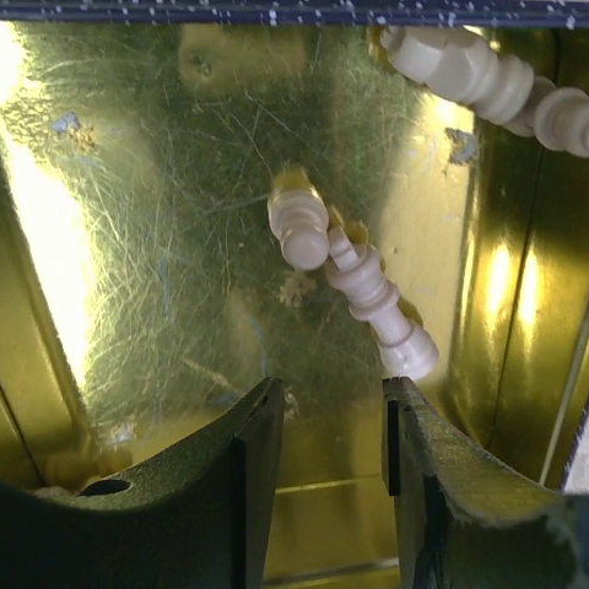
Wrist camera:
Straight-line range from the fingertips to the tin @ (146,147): 0.082m.
